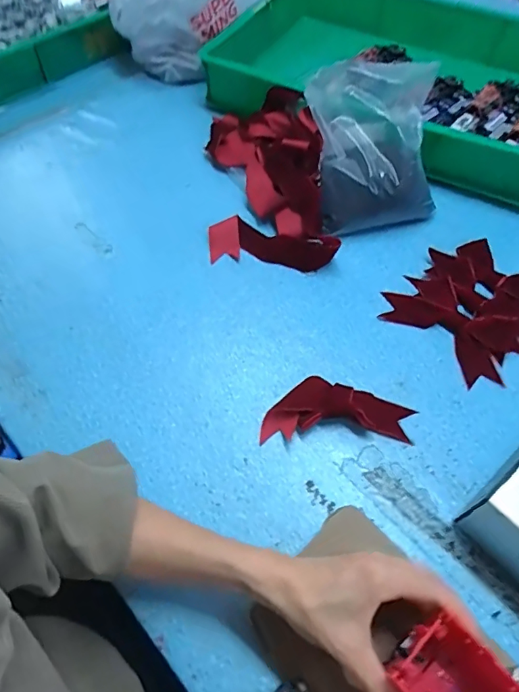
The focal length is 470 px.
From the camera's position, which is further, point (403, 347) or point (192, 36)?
point (192, 36)

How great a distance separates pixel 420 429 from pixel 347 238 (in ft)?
0.880

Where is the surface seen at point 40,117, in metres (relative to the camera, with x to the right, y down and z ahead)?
(-0.345, -0.358, 0.752)

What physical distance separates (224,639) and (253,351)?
277 millimetres

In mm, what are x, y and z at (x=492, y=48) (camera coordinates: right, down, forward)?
(389, -498, 807)

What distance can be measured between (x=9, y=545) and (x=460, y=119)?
0.748 m

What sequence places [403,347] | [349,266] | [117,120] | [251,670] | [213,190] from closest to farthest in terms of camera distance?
[251,670] < [403,347] < [349,266] < [213,190] < [117,120]

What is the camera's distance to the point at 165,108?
0.772 m

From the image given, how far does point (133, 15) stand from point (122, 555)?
2.572 feet

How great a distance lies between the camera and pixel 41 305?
1.899ft

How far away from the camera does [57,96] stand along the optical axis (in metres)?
0.779

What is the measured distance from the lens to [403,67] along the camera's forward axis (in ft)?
1.966

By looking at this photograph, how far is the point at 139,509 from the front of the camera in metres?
0.360

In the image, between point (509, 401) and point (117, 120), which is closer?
point (509, 401)

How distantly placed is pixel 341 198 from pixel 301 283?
12.5 centimetres

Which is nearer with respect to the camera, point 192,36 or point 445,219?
point 445,219

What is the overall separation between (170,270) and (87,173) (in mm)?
220

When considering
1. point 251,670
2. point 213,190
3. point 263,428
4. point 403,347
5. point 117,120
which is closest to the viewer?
point 251,670

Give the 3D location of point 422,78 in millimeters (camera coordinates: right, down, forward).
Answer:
(205, -335, 604)

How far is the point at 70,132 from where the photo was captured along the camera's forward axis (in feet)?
2.336

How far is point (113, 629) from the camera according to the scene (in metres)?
0.440

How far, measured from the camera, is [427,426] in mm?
482

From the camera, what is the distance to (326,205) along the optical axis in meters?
0.604
